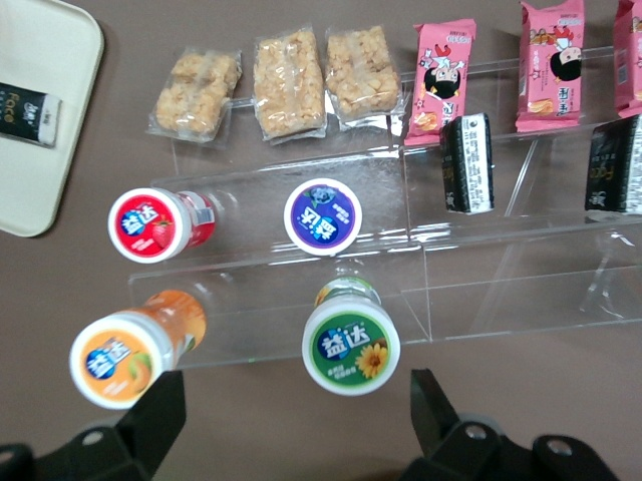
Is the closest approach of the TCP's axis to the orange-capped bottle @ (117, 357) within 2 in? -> no
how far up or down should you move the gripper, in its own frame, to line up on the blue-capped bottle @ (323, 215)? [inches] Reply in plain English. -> In the gripper's own frame, the vertical correction needed to align with the blue-capped bottle @ (323, 215) is 2.2 in up.
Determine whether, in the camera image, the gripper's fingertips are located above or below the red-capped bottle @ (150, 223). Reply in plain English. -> The gripper's fingertips appear below the red-capped bottle @ (150, 223) in the camera image.
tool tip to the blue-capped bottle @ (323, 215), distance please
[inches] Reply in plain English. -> Something like 5.3 in.
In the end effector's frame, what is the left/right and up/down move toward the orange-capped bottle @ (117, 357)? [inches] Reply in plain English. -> To line the gripper up with the orange-capped bottle @ (117, 357) in its own frame, it should move 4.3 in to the left and 0.8 in down.
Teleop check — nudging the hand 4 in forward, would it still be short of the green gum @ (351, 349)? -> no
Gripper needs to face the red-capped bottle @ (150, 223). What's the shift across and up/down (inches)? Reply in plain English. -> Move the gripper 4.5 in to the left and 2.0 in up.
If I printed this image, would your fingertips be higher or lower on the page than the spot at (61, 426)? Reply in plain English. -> The fingertips are higher in the image.
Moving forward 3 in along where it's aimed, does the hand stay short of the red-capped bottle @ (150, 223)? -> yes
